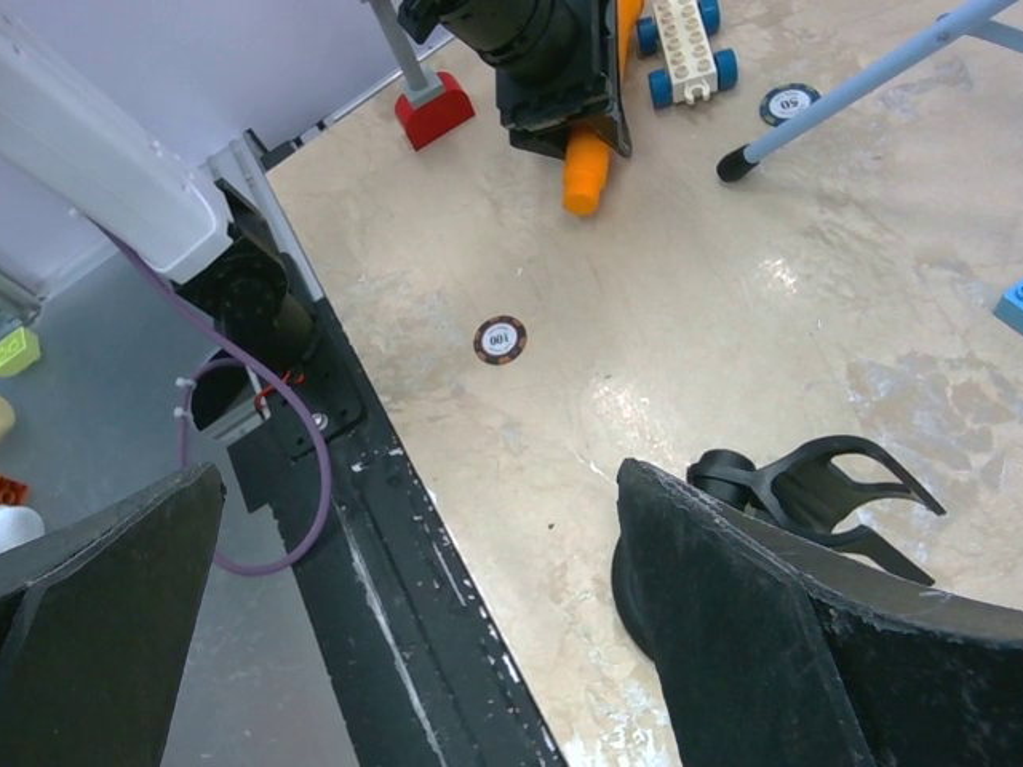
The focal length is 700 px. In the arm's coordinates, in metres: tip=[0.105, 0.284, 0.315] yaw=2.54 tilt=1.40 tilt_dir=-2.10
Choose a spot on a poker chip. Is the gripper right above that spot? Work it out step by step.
Poker chip: at (499, 339)
Spot straight below the gripper: (625, 712)
Gap right in the image ≈ -0.048 m
Gap up in the image ≈ 0.253 m
Image right, in the arm's axes = (cos(yaw), sin(yaw)) = (cos(2.54), sin(2.54)) = (-0.824, 0.566)
Image up, in the arm's axes = (-sin(yaw), cos(yaw)) = (-0.566, -0.824)
Move = gap right · image right + gap up · image up = -0.048 · (-0.824, 0.566) + 0.253 · (-0.566, -0.824) = (-0.104, -0.236) m
Target = tip + move = (0.105, 0.284) + (-0.104, -0.236) = (0.001, 0.048) m
Length of the move = √((-0.104)² + (-0.236)²) = 0.258 m
Lined up (within 0.02 m)? 0.258 ≥ 0.02, so no
